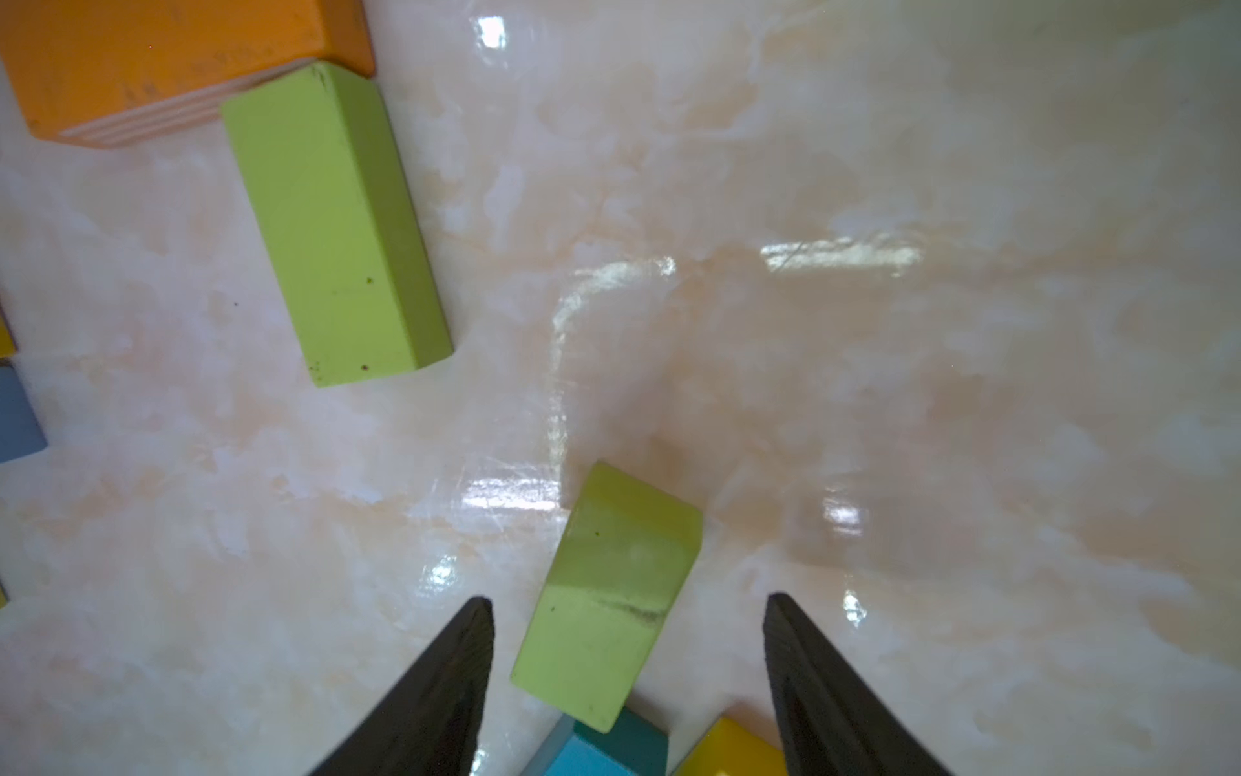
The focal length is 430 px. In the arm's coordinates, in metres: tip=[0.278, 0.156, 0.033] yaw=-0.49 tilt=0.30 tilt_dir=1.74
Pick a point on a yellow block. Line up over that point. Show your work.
Yellow block: at (730, 753)
Going straight down, the gripper lands at: (627, 604)
Error right in the picture ≈ 0.026 m
Error up in the picture ≈ -0.047 m
Picture right, in the arm's axes = (cos(yaw), sin(yaw)) = (cos(-0.49), sin(-0.49)) = (0.882, -0.471)
Picture up, in the arm's axes = (-sin(yaw), cos(yaw)) = (0.471, 0.882)
Move = error right × picture right + error up × picture up = 0.026 × (0.882, -0.471) + (-0.047) × (0.471, 0.882) = (0.001, -0.054) m
Target = tip + move = (0.278, 0.156) + (0.001, -0.054) = (0.279, 0.102) m
Distance to move = √(0.001² + (-0.054)²) = 0.054 m
Lined up before moving (within 0.02 m)? 0.054 ≥ 0.02, so no
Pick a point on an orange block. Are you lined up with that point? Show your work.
Orange block: at (123, 71)
Going straight down, the gripper lands at: (627, 604)
Error right in the picture ≈ -0.117 m
Error up in the picture ≈ 0.112 m
Picture right, in the arm's axes = (cos(yaw), sin(yaw)) = (cos(-0.49), sin(-0.49)) = (0.882, -0.471)
Picture up, in the arm's axes = (-sin(yaw), cos(yaw)) = (0.471, 0.882)
Move = error right × picture right + error up × picture up = -0.117 × (0.882, -0.471) + 0.112 × (0.471, 0.882) = (-0.050, 0.154) m
Target = tip + move = (0.278, 0.156) + (-0.050, 0.154) = (0.228, 0.310) m
Distance to move = √((-0.050)² + 0.154²) = 0.162 m
Lined up (within 0.02 m)? 0.162 ≥ 0.02, so no
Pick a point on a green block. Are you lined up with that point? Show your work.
Green block: at (312, 141)
Going straight down, the gripper lands at: (627, 604)
Error right in the picture ≈ -0.070 m
Error up in the picture ≈ 0.097 m
Picture right, in the arm's axes = (cos(yaw), sin(yaw)) = (cos(-0.49), sin(-0.49)) = (0.882, -0.471)
Picture up, in the arm's axes = (-sin(yaw), cos(yaw)) = (0.471, 0.882)
Move = error right × picture right + error up × picture up = -0.070 × (0.882, -0.471) + 0.097 × (0.471, 0.882) = (-0.016, 0.119) m
Target = tip + move = (0.278, 0.156) + (-0.016, 0.119) = (0.262, 0.275) m
Distance to move = √((-0.016)² + 0.119²) = 0.120 m
Lined up (within 0.02 m)? 0.120 ≥ 0.02, so no
